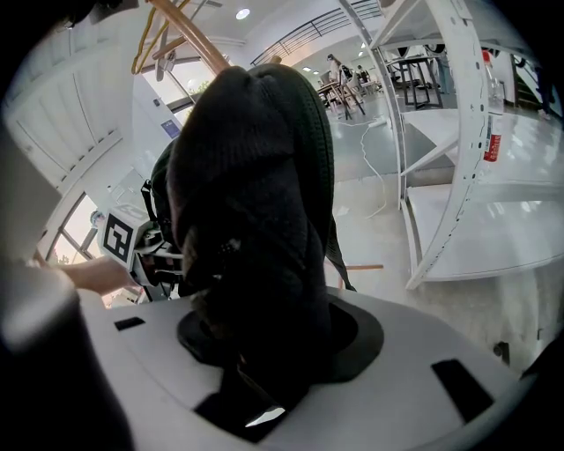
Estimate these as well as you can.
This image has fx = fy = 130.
Q1. Which is more close to camera, the spot at (362, 229) or the spot at (345, 139)?
1. the spot at (362, 229)
2. the spot at (345, 139)
A1. 1

Q2. Is distance camera to the spot at (374, 292) smaller than 30 centimeters?
1. No
2. Yes
A2. 1

Q3. For the spot at (393, 253) and the spot at (367, 245), which is farther from the camera?
1. the spot at (393, 253)
2. the spot at (367, 245)
A3. 2

Q4. Say the depth of the spot at (160, 247).
1. 15 centimeters
2. 28 centimeters
A4. 1

Q5. Depth to the spot at (377, 283), please.
1. 63 centimeters
2. 43 centimeters
A5. 1

